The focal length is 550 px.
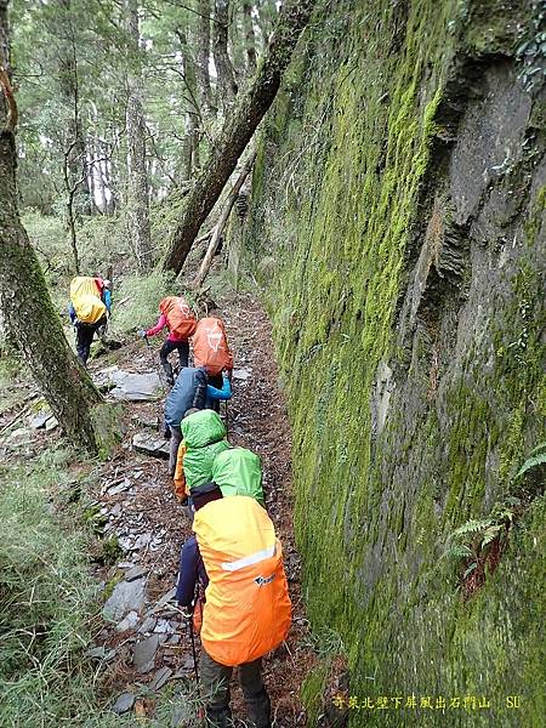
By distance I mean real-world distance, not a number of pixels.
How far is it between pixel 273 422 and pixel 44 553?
3717mm

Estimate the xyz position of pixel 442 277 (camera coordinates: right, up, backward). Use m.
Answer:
(0.90, 0.46, -2.94)

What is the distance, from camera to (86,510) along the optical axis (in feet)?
21.6

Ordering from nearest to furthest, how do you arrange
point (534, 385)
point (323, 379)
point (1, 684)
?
point (534, 385) < point (1, 684) < point (323, 379)

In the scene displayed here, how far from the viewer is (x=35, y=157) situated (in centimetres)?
2495

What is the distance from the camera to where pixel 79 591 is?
4.94m

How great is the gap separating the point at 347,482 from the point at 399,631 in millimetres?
1465

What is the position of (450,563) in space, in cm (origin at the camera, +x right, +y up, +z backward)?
(79, -89, -246)

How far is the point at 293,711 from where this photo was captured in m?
4.40

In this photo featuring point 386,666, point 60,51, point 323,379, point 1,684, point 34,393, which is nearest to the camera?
point 386,666

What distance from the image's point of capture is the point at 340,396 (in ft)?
16.3

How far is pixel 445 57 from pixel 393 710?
3.50 meters

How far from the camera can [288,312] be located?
838cm

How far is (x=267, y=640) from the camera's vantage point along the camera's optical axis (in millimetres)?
3691

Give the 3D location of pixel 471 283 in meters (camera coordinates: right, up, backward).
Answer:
(0.97, 0.40, -2.70)

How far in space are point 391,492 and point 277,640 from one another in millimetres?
1352

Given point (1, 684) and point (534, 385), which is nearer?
point (534, 385)

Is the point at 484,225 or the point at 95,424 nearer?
the point at 484,225

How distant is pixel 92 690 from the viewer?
14.0ft

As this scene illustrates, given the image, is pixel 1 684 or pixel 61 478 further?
pixel 61 478

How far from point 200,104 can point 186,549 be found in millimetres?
16361

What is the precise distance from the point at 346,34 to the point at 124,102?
29.0 feet

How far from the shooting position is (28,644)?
4.49 meters
